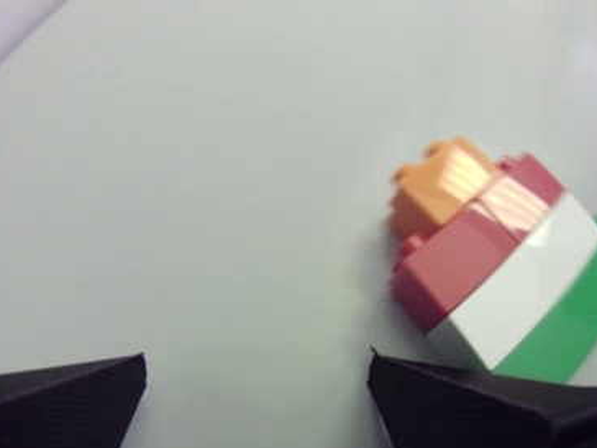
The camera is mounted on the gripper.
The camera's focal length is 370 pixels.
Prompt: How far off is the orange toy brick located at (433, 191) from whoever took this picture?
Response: around 98 mm

